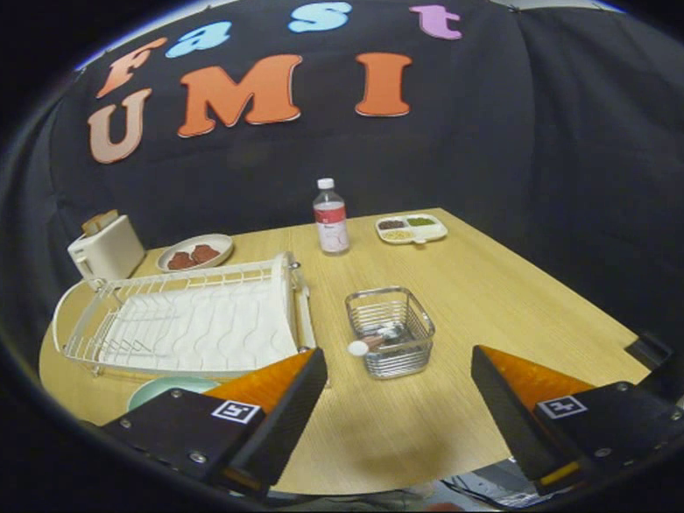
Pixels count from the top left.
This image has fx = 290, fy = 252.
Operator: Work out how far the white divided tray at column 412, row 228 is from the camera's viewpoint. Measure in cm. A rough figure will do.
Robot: It's roughly 62 centimetres from the lens.
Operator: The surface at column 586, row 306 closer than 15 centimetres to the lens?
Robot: no
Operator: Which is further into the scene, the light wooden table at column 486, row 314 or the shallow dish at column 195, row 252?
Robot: Looks like the shallow dish.
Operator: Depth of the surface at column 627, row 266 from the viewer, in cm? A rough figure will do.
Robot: Looks like 46 centimetres.
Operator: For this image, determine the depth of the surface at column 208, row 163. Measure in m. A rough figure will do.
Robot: Roughly 0.68 metres from the viewpoint.
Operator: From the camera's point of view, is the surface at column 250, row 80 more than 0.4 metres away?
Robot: yes
